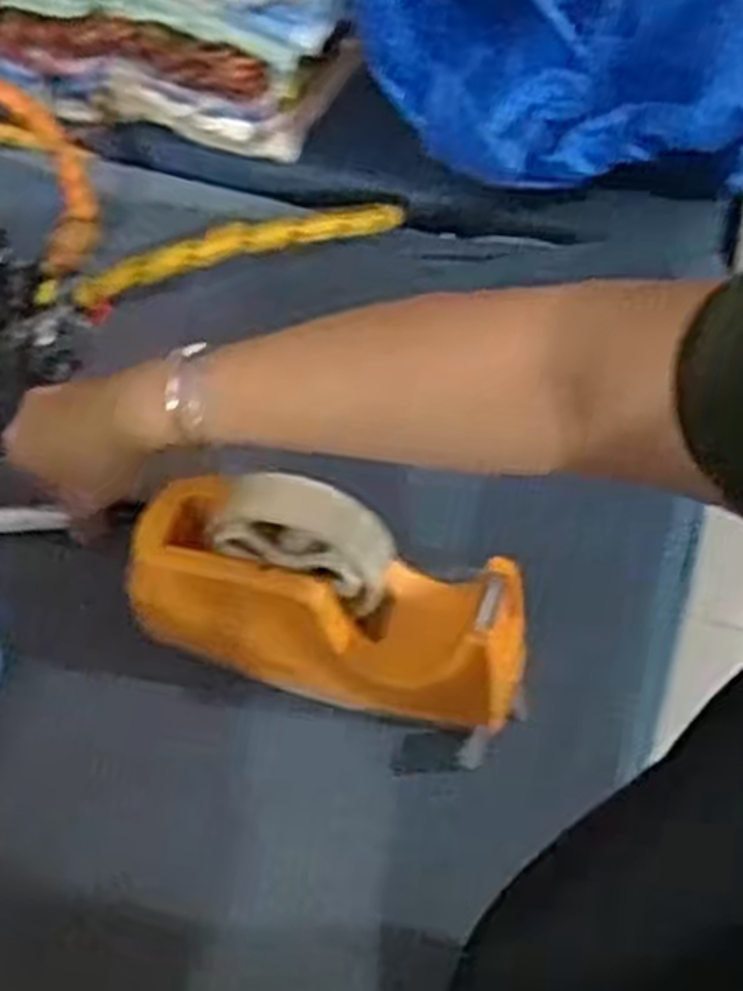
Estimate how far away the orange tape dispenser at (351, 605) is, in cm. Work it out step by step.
Edges: (132, 527), (525, 674)
True span ≈ 20.5 cm
Apparent span = √((525 - 132)² + (674 - 527)²) = 420 px
Focal length ≈ 1180 px
Depth = focal length · true span / apparent span = 1180 · 20.5 / 420 = 57.6 cm
